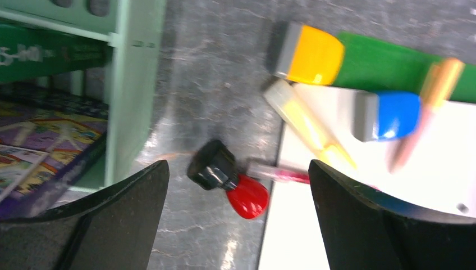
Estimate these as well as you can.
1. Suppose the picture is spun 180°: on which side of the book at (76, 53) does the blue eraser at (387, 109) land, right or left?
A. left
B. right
A.
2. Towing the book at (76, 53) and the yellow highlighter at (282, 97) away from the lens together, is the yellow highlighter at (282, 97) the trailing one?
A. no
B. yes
A.
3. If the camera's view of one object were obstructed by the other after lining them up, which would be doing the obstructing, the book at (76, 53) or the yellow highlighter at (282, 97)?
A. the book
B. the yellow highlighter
A.
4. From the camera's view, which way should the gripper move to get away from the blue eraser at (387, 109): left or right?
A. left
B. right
A.
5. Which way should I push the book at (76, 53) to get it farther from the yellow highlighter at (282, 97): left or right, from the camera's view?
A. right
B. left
B.
